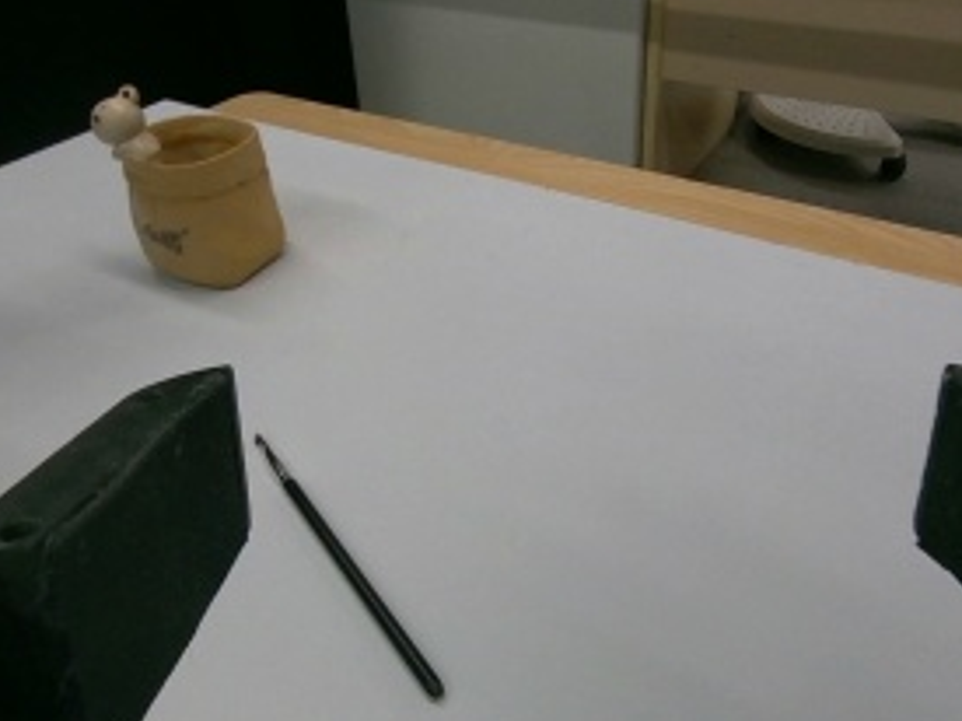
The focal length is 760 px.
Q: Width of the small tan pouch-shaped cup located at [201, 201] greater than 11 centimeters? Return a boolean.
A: false
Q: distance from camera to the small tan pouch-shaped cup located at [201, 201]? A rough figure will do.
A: ~16 inches
